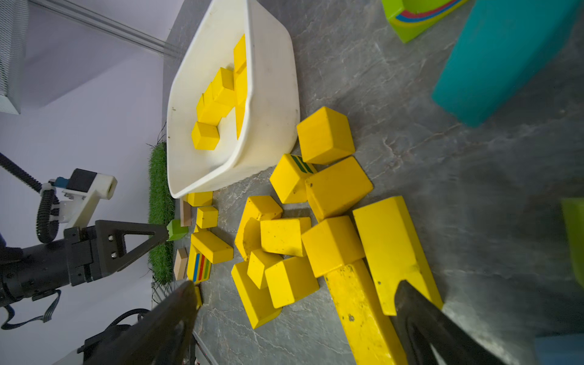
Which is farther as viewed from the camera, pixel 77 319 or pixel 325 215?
pixel 77 319

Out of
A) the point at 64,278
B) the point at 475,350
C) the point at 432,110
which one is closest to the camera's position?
the point at 475,350

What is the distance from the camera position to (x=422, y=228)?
12.3cm

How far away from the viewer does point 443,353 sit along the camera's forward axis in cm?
6.9

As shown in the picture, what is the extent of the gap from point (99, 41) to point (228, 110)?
0.646 m

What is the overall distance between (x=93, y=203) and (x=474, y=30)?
1.329 ft

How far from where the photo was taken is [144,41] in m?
0.662

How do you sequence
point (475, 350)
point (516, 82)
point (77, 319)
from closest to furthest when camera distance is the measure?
1. point (475, 350)
2. point (516, 82)
3. point (77, 319)

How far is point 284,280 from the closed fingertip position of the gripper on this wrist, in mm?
76

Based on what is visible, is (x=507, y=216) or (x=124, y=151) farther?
(x=124, y=151)

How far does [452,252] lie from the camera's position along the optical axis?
11.3 centimetres

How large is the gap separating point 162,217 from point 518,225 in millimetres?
604

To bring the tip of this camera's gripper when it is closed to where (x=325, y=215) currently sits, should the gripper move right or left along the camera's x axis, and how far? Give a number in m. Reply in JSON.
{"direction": "right", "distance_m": 0.022}

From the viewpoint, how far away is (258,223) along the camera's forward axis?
0.219 metres

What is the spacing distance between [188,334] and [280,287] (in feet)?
0.289

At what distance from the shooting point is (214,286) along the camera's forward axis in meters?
0.331

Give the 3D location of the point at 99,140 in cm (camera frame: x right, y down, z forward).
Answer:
(-57.7, -10.1, 60.7)

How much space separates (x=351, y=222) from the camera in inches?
6.10

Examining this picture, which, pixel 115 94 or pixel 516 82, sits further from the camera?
pixel 115 94

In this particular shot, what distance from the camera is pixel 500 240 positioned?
9.9 centimetres

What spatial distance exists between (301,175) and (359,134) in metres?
0.052

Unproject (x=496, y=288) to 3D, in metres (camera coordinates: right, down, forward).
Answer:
(0.099, 0.051, 0.100)

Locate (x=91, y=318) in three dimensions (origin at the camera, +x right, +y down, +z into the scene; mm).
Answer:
(-585, 379, 592)

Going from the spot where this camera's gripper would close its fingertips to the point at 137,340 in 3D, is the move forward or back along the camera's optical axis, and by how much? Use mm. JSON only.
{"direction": "back", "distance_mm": 31}

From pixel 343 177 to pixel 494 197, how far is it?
0.080 meters

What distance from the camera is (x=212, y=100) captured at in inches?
10.88

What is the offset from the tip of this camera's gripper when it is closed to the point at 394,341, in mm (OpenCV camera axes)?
(62, 44, 31)
